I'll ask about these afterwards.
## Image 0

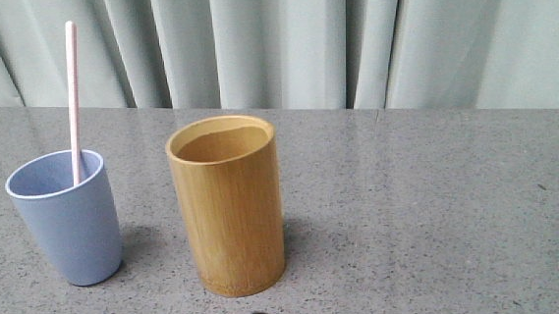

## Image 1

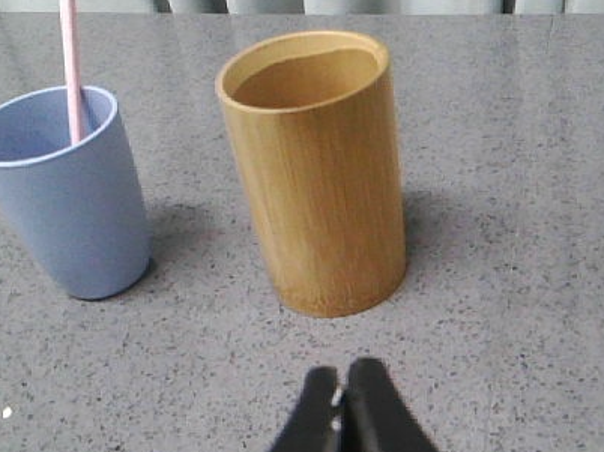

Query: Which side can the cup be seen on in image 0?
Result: left
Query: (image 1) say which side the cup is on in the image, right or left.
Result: left
